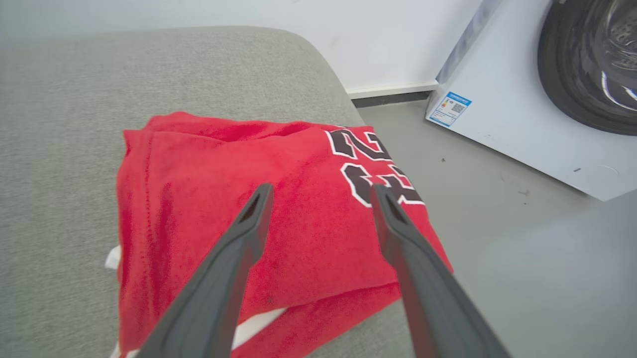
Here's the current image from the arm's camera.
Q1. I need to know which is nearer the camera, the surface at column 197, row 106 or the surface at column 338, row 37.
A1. The nearer one is the surface at column 197, row 106.

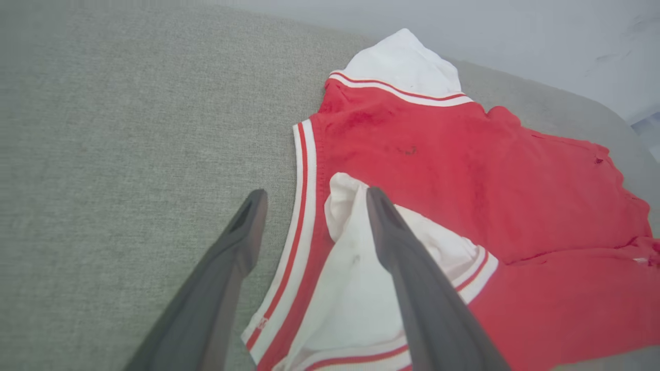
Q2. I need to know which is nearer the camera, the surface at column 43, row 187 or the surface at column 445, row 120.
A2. The nearer one is the surface at column 43, row 187.

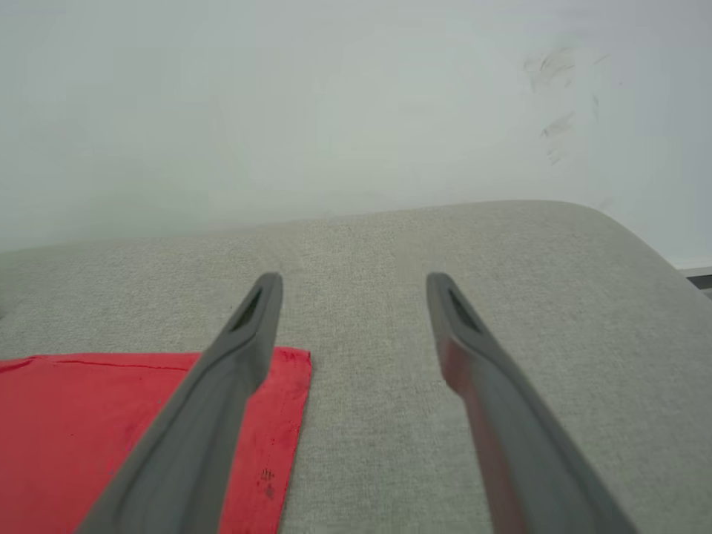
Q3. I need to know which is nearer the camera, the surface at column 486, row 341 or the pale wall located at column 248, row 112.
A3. The nearer one is the surface at column 486, row 341.

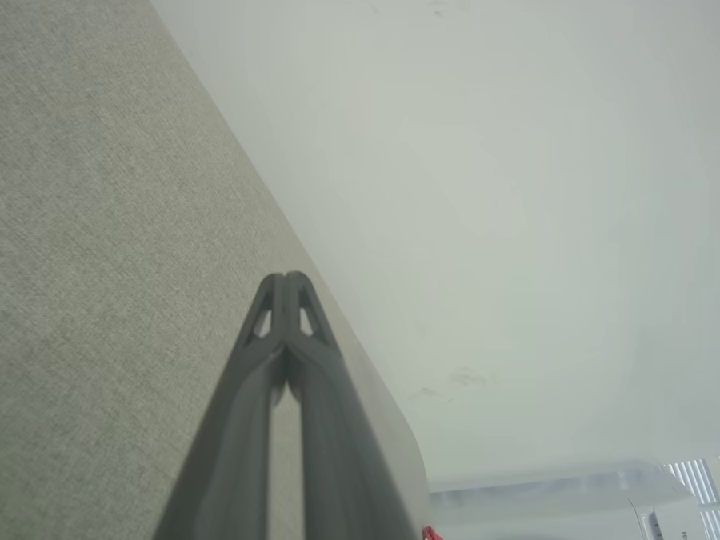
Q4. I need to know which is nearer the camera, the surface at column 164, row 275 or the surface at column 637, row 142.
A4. The nearer one is the surface at column 164, row 275.

